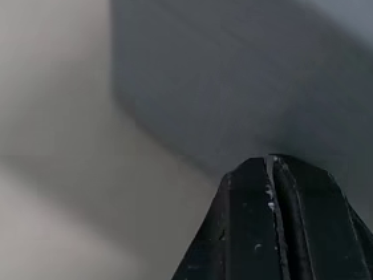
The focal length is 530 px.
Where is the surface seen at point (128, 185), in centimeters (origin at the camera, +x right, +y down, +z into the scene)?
(-1.3, 1.0, 11.6)

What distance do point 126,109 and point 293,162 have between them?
0.049 meters

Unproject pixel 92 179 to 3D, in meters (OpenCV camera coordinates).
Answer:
(-0.020, 0.009, 0.116)

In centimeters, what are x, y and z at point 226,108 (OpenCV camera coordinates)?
(0.7, -0.6, 9.5)

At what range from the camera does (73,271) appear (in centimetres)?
10.5

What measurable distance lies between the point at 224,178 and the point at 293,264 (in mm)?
22

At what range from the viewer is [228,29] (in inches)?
3.24

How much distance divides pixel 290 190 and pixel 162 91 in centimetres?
3.8

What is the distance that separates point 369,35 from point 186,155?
0.060 meters

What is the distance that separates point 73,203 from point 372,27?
0.071 meters

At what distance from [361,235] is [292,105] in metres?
0.024

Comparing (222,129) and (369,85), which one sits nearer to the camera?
(369,85)

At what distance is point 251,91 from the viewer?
8.7 cm

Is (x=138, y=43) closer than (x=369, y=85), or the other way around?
(x=369, y=85)

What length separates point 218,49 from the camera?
0.086 meters

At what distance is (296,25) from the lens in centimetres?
7.4

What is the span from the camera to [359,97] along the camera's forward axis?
0.075 m

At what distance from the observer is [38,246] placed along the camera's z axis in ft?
0.351

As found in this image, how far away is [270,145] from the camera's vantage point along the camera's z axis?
9.3 centimetres

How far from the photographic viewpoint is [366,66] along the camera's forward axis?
2.78 inches
